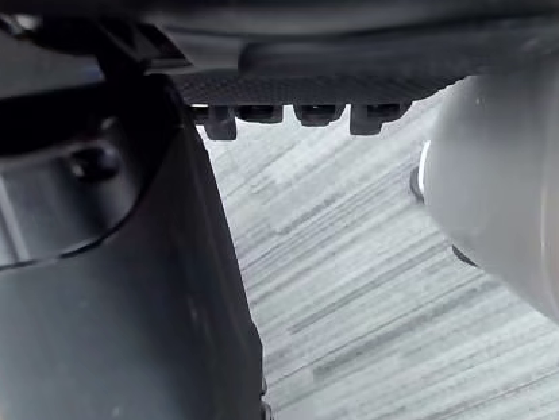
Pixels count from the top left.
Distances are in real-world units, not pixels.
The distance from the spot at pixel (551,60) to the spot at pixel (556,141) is 1.7 centimeters.
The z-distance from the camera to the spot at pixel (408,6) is 5.1 centimeters.
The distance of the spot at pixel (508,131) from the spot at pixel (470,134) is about 2.0 centimeters.
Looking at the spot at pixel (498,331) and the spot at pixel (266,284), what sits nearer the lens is the spot at pixel (498,331).
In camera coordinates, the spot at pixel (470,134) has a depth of 12.9 centimeters.
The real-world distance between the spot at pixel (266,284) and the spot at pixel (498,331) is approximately 33.1 centimeters.
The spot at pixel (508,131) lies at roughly 10.9 centimeters from the camera.
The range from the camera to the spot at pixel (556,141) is 9.2 centimeters.
